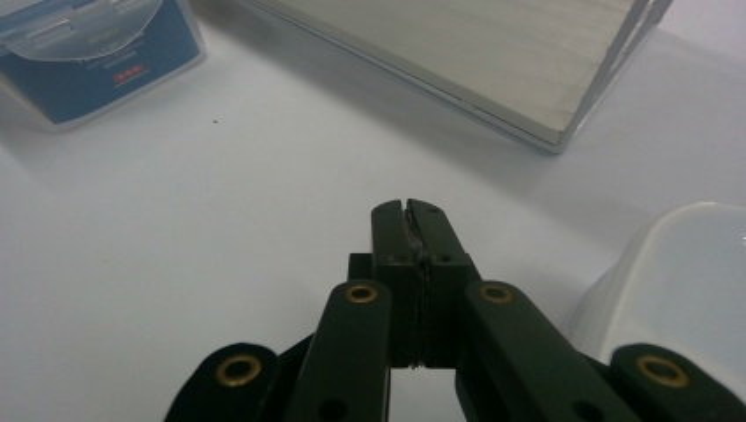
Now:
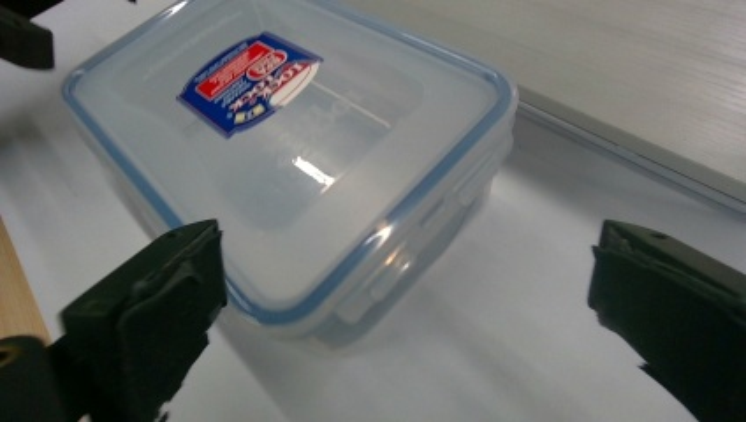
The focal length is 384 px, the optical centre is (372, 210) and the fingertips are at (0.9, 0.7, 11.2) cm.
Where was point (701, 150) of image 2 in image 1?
[513, 100]
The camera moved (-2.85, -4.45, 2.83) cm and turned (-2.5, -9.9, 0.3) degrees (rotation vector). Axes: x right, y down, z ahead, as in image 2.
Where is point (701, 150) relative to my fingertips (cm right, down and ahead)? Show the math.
In image 1: (513, 100)
Lens distortion: small
With the camera's turn undone = (513, 100) rotated by (2.5, 9.9, -0.3) degrees = (596, 70)
Parallax in x = 596 - 701 = -105 px
Pixels from centre = 596 - 372 = 224 px
Depth = (focal length · move right - pixels from centre · move ahead) / parallax = (384 · (-2.85) - 224 · 2.83) / (-105) = (-1094.4 - 633.92) / (-105) = -1728.32 / (-105) = 16.5 cm
Right of the camera ≈ 14.3 cm
Down from the camera ≈ -2.6 cm
Offset = (right, down, depth) - fingertips = (14.3, -2.6, 16.5) - (0.9, 0.7, 11.2) = (13.4, -3.3, 5.3) cm
Between the fingers? no
